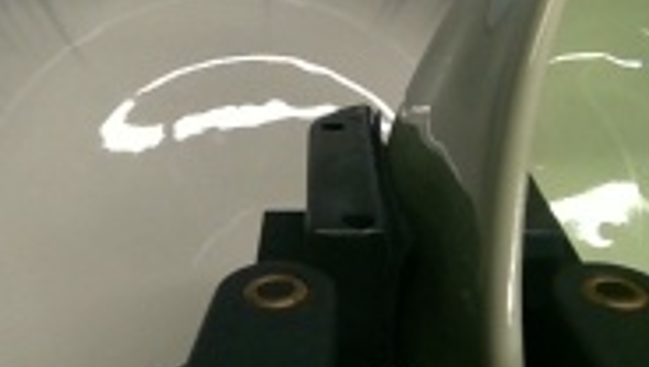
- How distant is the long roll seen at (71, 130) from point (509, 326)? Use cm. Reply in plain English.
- I can't answer that: there isn't a long roll in the photo.
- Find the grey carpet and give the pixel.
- The camera can't see the grey carpet from here.
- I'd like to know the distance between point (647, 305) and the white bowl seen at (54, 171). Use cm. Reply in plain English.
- Roughly 12 cm in a straight line.
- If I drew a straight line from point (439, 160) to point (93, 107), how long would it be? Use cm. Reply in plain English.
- Around 10 cm.
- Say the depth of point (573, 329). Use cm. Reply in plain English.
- It's about 7 cm away.
